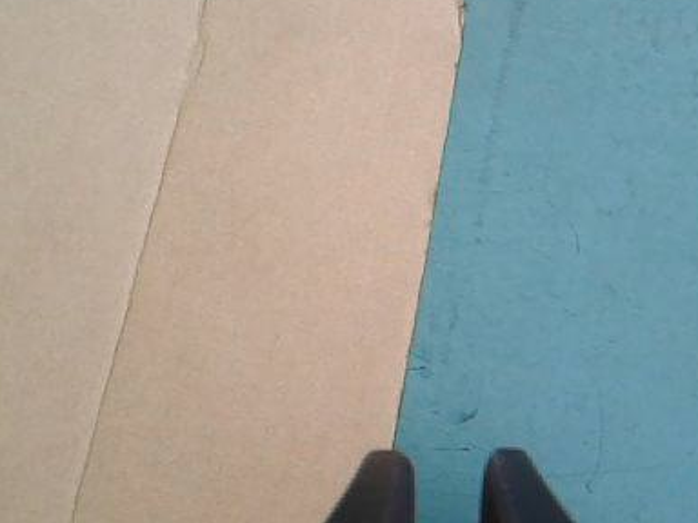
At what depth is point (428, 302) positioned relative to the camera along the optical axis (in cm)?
31.4

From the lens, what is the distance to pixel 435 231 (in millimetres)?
322

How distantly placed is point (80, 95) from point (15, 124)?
0.97 inches

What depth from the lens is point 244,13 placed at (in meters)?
0.35

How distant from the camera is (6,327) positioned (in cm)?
31.6

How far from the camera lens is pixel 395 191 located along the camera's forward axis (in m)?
0.33

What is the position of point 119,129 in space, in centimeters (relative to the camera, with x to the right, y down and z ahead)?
(-8.2, -4.7, 33.4)

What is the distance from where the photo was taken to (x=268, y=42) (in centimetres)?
34.5

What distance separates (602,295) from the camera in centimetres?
31.0

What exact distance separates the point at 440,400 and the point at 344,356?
0.119ft

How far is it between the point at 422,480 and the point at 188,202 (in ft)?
0.42

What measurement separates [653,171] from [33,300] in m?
0.22

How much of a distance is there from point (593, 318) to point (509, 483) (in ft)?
0.70

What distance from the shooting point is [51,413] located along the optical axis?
307mm

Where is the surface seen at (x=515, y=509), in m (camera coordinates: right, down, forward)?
(0.018, 0.027, 0.098)

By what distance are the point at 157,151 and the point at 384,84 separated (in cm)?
8.6

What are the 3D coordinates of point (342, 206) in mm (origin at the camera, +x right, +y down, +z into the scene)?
(-2, -20, 325)

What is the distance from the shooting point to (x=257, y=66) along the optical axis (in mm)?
342
